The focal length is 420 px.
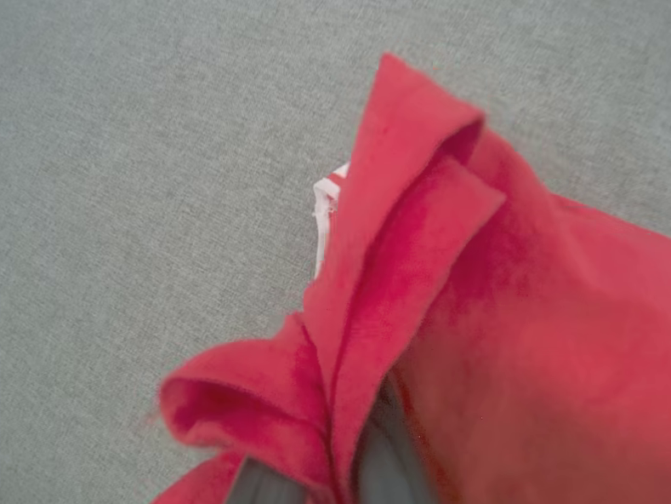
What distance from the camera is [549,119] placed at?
161 millimetres

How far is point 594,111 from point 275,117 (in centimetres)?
12.4

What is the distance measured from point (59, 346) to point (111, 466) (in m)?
0.056

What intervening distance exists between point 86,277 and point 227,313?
6.9 cm

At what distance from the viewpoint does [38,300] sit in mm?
181

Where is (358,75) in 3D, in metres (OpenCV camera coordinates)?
(0.010, -0.074, 0.178)

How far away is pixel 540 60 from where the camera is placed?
0.169 m

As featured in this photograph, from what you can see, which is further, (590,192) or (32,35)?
(32,35)

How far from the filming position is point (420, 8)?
18.4 cm

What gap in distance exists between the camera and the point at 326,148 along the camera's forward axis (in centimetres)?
17.1

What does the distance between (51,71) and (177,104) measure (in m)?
0.080

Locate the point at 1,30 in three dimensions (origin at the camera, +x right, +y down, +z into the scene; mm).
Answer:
(-186, -124, 225)

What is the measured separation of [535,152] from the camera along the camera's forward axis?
6.23 inches

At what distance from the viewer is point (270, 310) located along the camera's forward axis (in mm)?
159

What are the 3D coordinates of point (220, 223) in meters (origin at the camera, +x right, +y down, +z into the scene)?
(-0.047, -0.012, 0.170)

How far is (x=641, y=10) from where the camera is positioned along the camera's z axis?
171 millimetres

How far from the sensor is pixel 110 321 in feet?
0.562

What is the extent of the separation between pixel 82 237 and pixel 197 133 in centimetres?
6.9

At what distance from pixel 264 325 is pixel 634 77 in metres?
0.170
